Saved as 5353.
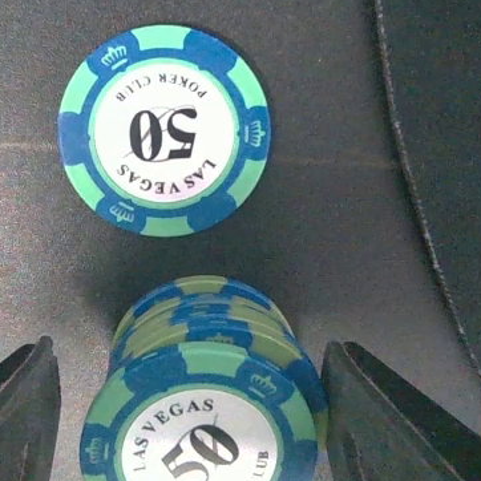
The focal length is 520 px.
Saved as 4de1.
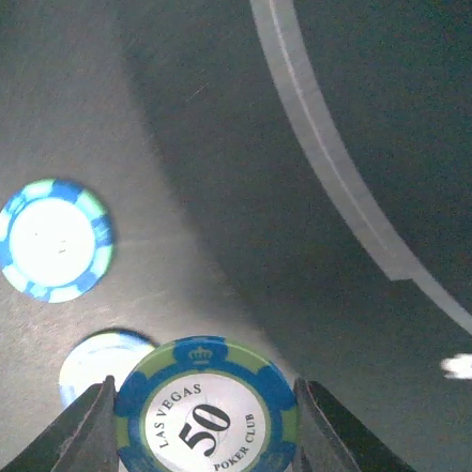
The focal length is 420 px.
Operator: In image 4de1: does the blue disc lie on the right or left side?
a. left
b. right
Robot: a
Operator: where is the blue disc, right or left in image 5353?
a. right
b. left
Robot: b
